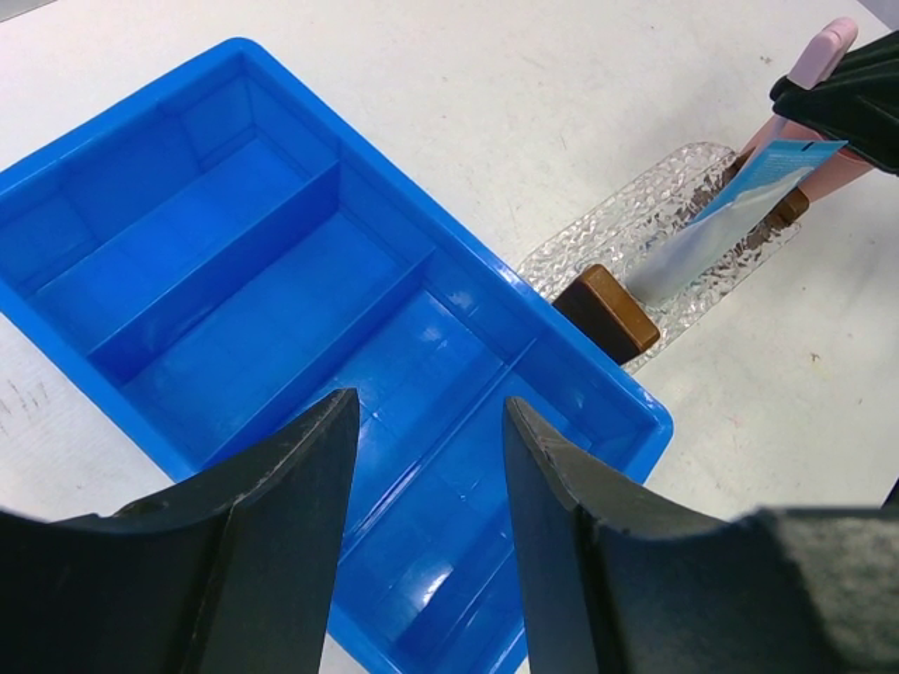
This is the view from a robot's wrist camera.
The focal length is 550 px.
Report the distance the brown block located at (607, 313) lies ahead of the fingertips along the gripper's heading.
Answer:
The brown block located at (607, 313): 14.1 cm.
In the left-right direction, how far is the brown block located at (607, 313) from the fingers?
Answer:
Should be 9.8 cm right.
